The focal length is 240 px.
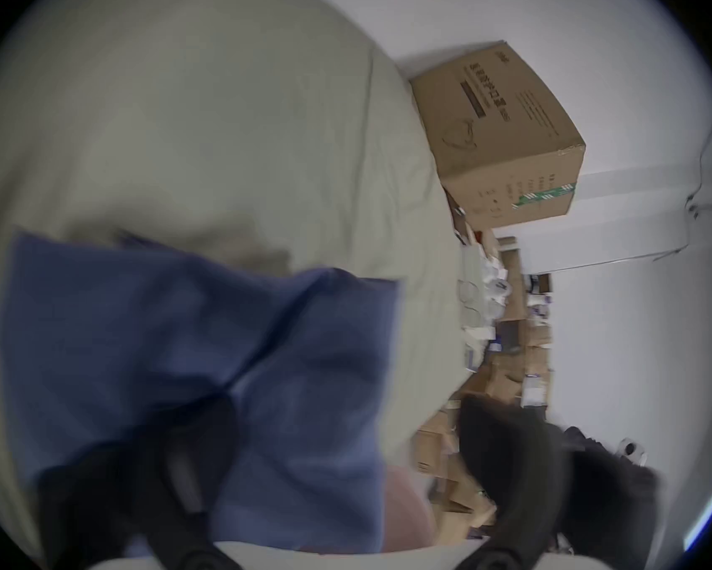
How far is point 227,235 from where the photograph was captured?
142 mm

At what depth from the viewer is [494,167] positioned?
582mm

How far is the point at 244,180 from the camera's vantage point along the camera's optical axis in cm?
15.6

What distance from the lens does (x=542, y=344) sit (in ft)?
5.983

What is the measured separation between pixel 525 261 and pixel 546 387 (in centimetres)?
148.1

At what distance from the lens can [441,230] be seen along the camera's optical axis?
1.813 ft

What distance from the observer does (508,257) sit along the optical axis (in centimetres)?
150.0

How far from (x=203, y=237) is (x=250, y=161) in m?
0.077

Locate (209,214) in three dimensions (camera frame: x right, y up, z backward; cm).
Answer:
(-9.5, 4.6, -13.2)

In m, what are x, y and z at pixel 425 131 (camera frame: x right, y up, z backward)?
(0.241, 0.528, -0.693)

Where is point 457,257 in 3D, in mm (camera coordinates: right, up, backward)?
(301, 82, -664)

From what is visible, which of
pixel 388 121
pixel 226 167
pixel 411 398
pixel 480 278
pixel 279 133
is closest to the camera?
pixel 226 167

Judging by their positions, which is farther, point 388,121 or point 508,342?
point 508,342

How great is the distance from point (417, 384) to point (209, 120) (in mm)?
407

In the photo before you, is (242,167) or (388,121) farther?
(388,121)

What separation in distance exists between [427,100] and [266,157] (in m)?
0.890

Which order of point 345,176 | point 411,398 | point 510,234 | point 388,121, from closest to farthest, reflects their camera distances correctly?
point 345,176, point 411,398, point 388,121, point 510,234

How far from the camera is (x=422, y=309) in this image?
0.382 m

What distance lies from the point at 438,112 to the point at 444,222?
1.555 feet

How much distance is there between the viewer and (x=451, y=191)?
0.727 metres

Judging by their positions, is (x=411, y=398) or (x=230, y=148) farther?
(x=411, y=398)

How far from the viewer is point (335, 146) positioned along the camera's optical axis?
254mm

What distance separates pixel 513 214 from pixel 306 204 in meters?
0.988
